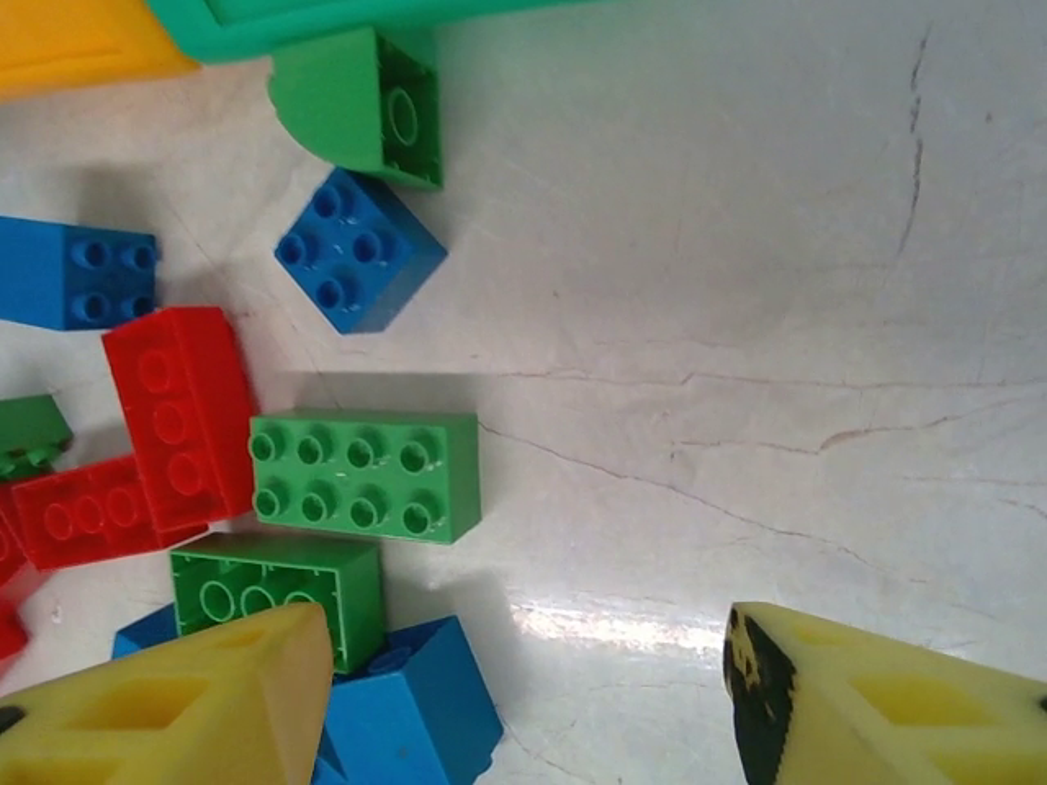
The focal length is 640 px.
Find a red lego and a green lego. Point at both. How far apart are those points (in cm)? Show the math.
Red lego: pixel (187, 399), depth ≈ 19.0 cm
Green lego: pixel (354, 473), depth ≈ 17.4 cm
Offset across the image ≈ 5.7 cm
Depth offset = 19.0 − 17.4 = 1.6 cm
Distance = √(offset across the image² + depth offset²) = √(5.7² + 1.6²) = 5.9 cm
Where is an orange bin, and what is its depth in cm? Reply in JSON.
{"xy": [59, 41], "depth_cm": 16.8}
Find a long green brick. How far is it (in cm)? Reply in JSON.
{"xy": [35, 429], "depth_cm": 23.0}
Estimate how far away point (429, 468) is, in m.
0.162
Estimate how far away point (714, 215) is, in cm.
15.1
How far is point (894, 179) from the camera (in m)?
0.138
